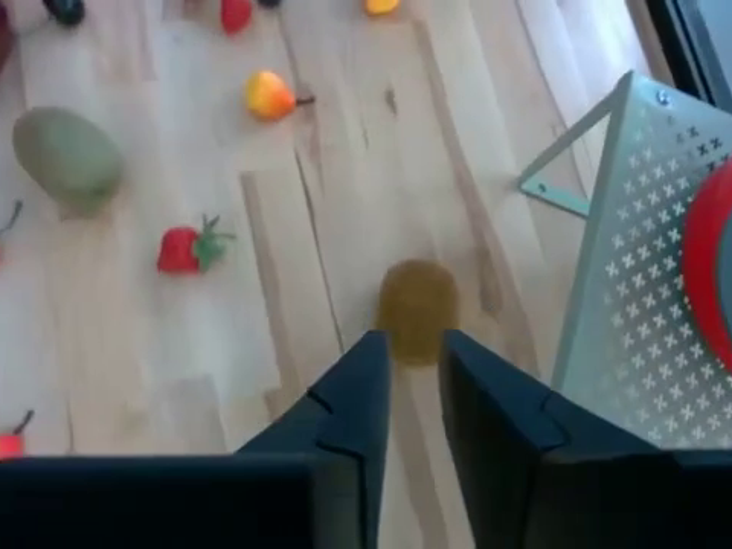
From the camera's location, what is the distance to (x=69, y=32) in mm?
357

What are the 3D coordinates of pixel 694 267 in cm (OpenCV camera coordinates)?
(15.5, -0.3, 22.9)

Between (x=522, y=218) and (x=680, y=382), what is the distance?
0.186 m

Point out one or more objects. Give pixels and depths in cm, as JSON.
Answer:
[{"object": "brown kiwi", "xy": [418, 311], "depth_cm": 31.7}, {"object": "perforated grey stand", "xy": [641, 292], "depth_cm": 24.5}]

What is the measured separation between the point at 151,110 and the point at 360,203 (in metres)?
0.164

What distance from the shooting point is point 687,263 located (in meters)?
0.238

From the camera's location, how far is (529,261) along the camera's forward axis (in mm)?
387

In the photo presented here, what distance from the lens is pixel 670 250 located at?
253mm

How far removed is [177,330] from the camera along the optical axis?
1.088 feet

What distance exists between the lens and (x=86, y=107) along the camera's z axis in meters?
0.349

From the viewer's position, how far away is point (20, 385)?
309 millimetres

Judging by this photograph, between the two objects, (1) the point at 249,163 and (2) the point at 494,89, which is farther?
(2) the point at 494,89

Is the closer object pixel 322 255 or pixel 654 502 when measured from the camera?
pixel 654 502

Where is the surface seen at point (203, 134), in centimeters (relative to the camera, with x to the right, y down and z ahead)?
(-11.7, -10.1, 36.0)

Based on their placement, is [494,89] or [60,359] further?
[494,89]

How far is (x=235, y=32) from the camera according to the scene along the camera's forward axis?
1.246ft

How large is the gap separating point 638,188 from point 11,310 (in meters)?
0.379

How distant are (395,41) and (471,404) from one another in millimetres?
386
